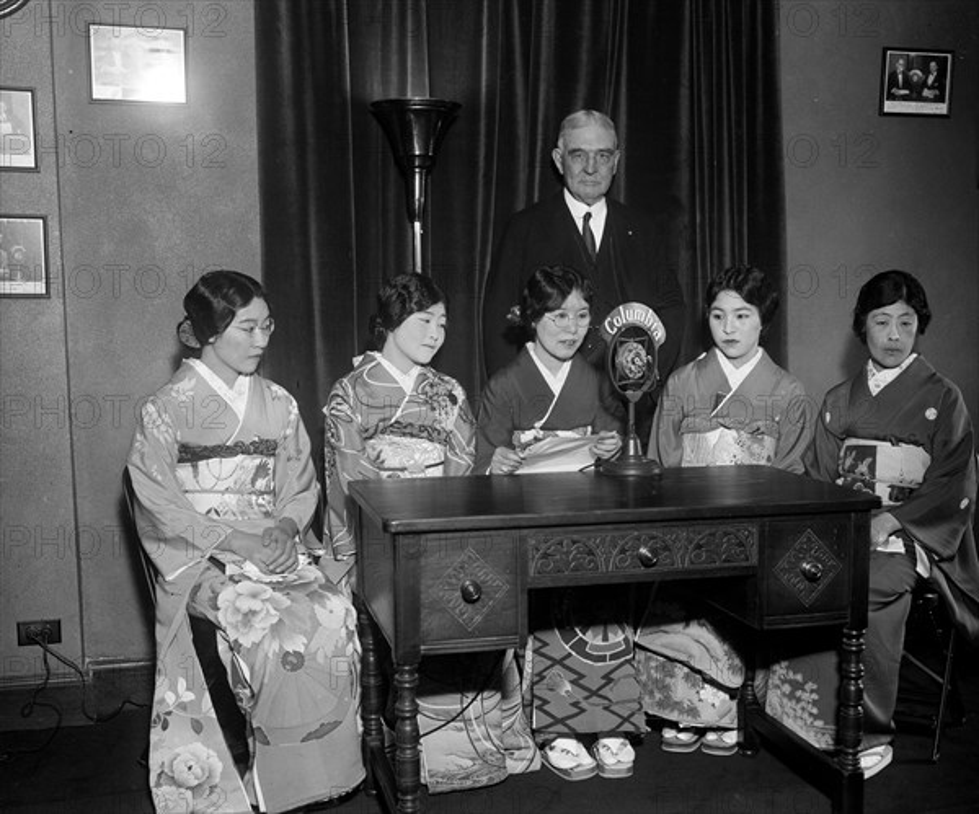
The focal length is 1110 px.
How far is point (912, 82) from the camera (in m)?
4.633
